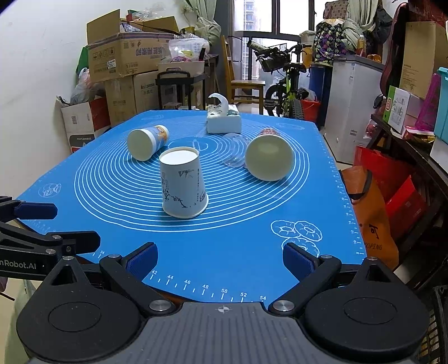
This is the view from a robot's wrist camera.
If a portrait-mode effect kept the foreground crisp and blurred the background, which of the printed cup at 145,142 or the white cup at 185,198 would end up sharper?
the white cup

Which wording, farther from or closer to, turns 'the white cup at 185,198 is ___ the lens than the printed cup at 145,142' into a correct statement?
closer to

